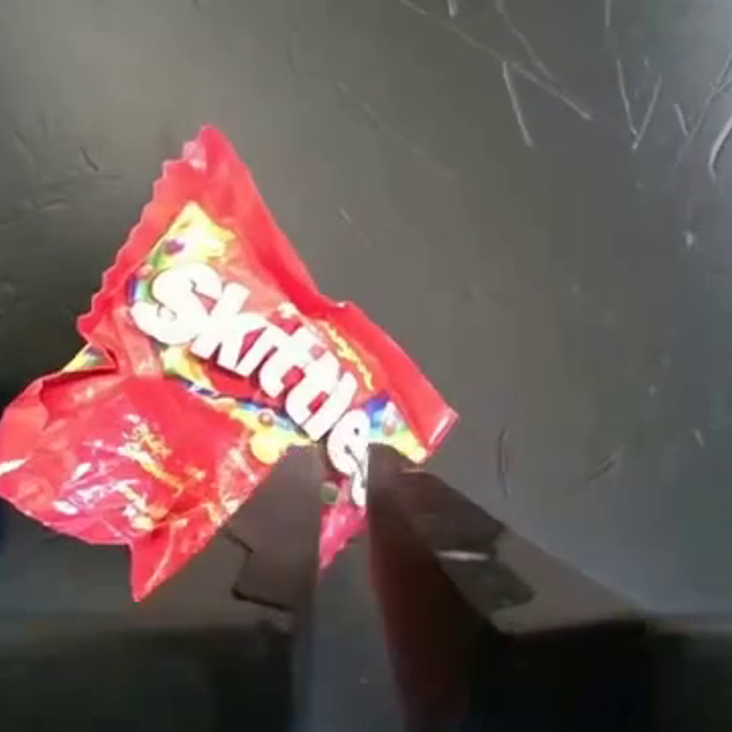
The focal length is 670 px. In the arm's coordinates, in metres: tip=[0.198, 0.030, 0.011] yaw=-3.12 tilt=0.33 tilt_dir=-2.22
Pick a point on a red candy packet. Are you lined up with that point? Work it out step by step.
Red candy packet: at (230, 369)
Where the gripper would land: (345, 474)
Offset right in the image ≈ -0.020 m
Offset up in the image ≈ 0.018 m
Image right, in the arm's axes = (cos(yaw), sin(yaw)) = (cos(-3.12), sin(-3.12)) = (-1.000, -0.022)
Image up, in the arm's axes = (-sin(yaw), cos(yaw)) = (0.022, -1.000)
Move = offset right × image right + offset up × image up = -0.020 × (-1.000, -0.022) + 0.018 × (0.022, -1.000) = (0.020, -0.018) m
Target = tip + move = (0.198, 0.030) + (0.020, -0.018) = (0.218, 0.012) m
Length of the move = √(0.020² + (-0.018)²) = 0.027 m
Lined up (within 0.02 m)? 0.027 ≥ 0.02, so no
